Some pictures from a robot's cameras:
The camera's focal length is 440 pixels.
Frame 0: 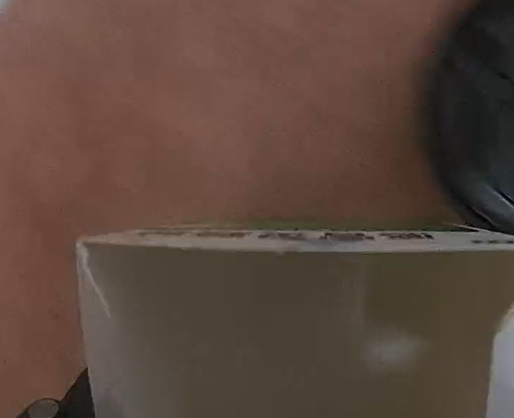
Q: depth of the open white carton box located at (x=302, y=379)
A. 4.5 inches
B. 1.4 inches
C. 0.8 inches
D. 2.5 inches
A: D.
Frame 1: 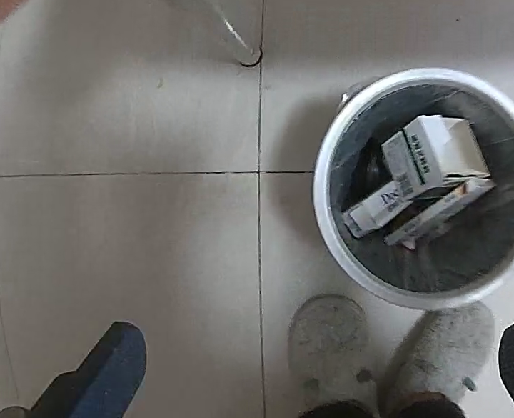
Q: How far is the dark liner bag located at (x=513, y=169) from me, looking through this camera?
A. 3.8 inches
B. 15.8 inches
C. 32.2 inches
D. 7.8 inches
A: B.
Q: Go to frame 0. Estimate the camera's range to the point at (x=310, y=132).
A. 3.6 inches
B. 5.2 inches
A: B.
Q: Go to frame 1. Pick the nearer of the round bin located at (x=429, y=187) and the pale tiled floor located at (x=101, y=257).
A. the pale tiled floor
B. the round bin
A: B.
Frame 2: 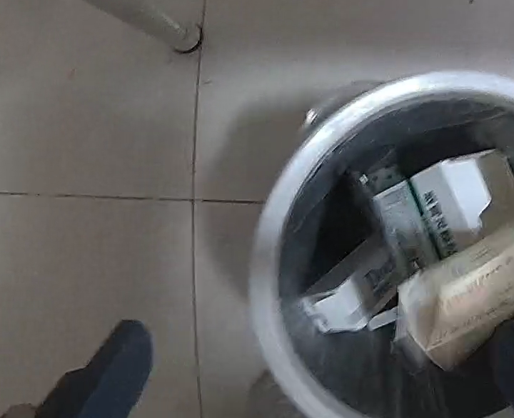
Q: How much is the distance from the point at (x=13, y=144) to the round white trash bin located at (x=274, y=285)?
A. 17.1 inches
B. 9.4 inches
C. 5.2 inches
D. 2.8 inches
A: A.
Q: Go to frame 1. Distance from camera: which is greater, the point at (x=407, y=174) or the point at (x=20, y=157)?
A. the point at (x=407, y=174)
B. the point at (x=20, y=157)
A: B.
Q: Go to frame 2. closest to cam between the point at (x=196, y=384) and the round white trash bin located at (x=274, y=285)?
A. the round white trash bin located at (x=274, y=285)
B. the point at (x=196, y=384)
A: A.
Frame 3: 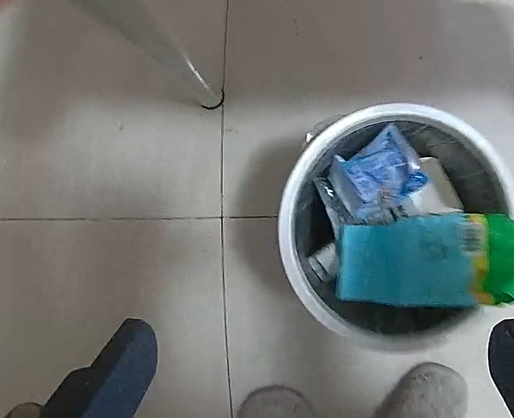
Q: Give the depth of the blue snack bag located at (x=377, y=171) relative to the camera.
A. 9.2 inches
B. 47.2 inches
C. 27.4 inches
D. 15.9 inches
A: D.
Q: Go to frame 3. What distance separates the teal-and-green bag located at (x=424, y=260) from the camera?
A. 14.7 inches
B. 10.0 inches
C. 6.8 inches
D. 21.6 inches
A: A.
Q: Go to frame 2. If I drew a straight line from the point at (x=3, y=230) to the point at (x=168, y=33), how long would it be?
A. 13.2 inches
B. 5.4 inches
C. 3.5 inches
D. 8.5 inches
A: A.
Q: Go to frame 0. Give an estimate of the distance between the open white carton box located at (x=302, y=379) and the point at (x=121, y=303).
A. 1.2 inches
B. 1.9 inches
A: A.
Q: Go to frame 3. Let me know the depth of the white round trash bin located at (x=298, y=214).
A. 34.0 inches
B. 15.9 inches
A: B.
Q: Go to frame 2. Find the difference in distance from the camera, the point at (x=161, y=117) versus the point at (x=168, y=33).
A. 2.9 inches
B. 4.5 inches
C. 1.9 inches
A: A.
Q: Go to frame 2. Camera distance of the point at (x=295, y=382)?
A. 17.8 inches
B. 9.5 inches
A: B.
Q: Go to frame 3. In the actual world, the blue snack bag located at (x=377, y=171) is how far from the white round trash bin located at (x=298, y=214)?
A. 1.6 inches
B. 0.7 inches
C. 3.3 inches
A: C.
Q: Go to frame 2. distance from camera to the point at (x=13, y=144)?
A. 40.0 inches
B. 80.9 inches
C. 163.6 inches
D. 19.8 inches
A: D.
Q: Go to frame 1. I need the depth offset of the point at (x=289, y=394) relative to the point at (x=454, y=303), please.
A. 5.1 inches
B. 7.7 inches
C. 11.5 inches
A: C.
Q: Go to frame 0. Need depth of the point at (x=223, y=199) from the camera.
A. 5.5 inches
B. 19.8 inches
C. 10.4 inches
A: A.
